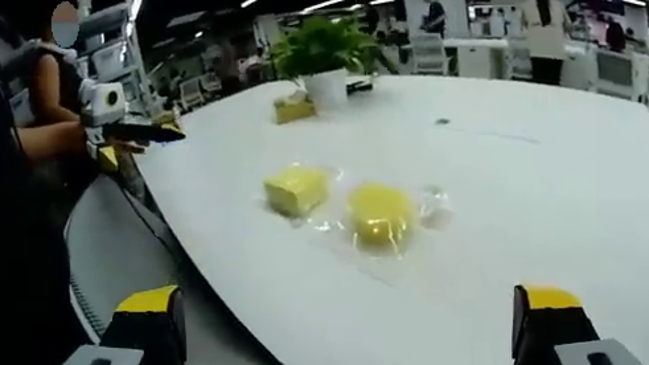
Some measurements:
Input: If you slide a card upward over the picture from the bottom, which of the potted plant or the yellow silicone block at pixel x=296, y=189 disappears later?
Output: The potted plant
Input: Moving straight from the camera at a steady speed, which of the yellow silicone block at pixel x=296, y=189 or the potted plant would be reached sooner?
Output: The yellow silicone block
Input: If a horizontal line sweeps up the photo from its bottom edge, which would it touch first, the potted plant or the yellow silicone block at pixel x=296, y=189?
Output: The yellow silicone block
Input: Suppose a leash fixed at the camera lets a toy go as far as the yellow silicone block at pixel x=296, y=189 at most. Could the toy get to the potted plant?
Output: No
